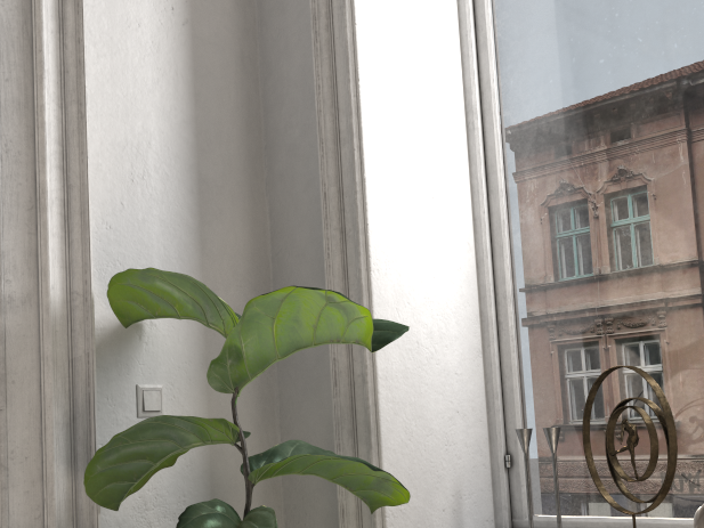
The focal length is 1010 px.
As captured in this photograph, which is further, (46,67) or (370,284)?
(370,284)

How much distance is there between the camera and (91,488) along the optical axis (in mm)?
2144

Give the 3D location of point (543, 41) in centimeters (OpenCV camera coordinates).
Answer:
(53, -61, 289)

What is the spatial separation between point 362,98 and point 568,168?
0.60 m

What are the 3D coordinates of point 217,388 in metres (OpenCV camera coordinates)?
(-0.29, 0.27, 2.16)

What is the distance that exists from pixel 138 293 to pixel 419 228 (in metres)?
0.81

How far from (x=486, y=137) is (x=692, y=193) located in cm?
63

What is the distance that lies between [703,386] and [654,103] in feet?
2.37

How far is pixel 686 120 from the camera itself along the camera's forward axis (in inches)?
102

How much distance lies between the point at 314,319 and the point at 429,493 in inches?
31.0

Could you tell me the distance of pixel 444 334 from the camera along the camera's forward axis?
2746 millimetres

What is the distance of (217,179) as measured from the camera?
8.92 ft

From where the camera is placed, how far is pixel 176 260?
2.57 m

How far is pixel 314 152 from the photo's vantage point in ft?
8.96

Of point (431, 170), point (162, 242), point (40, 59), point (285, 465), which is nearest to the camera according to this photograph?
point (285, 465)

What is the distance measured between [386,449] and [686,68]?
1200mm

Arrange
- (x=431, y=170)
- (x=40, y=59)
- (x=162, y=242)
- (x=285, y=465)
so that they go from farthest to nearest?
(x=431, y=170)
(x=162, y=242)
(x=40, y=59)
(x=285, y=465)

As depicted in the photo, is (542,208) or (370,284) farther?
(542,208)

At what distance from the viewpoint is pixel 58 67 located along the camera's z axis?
2.39 m

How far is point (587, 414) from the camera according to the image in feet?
8.39

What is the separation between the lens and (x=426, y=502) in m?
2.58

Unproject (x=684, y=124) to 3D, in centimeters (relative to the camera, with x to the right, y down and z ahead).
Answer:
(82, -34, 259)

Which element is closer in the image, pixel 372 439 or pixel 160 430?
pixel 160 430
